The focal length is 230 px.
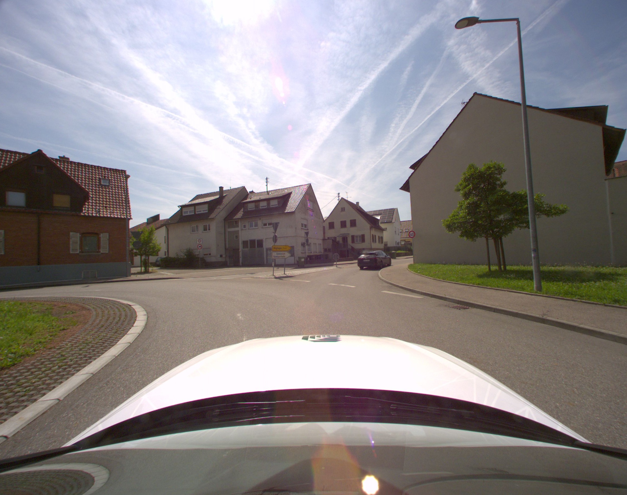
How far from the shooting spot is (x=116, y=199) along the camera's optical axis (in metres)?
19.7

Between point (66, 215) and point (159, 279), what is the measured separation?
317 inches

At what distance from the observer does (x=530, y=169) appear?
6.88 meters

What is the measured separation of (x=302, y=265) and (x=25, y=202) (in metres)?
20.6

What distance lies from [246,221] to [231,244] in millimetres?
3852

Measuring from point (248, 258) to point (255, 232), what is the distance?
3.47m

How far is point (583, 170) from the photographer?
12.3 m

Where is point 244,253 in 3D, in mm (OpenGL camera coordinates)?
(-9653, -945, -30789)

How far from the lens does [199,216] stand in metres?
31.5

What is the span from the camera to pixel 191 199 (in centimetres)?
3793

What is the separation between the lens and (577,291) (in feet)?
20.6

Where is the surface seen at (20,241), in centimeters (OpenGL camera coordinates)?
(-1924, 32, -1520)

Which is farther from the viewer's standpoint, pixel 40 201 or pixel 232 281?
pixel 40 201

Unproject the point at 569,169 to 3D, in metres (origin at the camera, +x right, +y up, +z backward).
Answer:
(13.58, 4.09, -12.66)

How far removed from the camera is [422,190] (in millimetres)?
18665

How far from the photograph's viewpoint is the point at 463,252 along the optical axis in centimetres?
1651

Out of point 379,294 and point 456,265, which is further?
point 456,265

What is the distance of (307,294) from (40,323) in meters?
6.26

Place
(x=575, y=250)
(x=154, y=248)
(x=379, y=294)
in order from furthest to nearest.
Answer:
(x=154, y=248)
(x=575, y=250)
(x=379, y=294)

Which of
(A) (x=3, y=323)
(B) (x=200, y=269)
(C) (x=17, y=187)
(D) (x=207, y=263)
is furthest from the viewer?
(D) (x=207, y=263)

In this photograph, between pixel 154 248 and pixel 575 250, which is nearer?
pixel 575 250

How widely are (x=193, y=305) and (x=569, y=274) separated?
12569mm

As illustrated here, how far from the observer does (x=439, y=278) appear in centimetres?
1040
